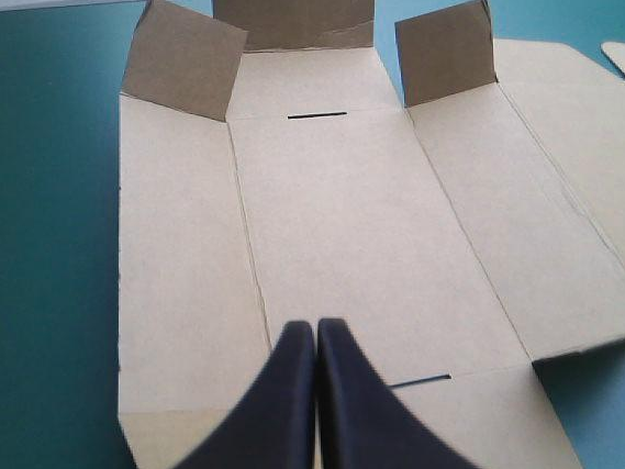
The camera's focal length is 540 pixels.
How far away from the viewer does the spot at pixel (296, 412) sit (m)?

0.081 m

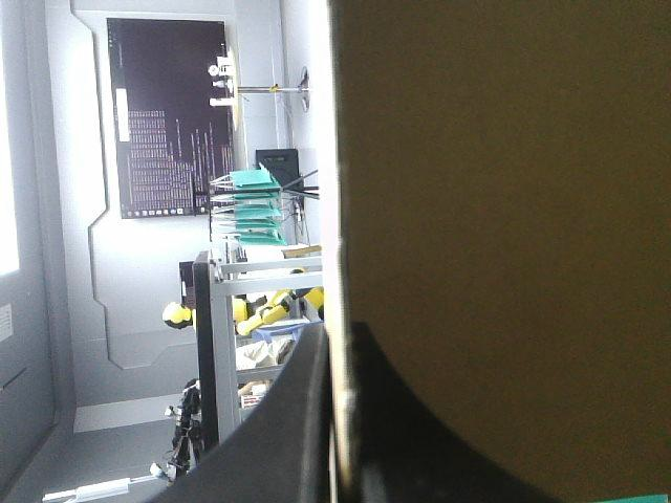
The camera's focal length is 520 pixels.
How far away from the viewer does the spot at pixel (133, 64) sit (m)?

4.458 m

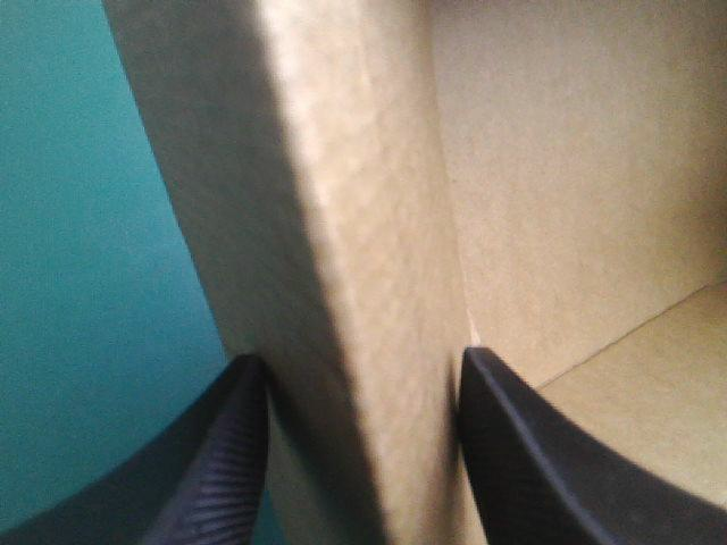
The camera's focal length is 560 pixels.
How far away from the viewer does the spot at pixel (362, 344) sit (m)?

0.080 m

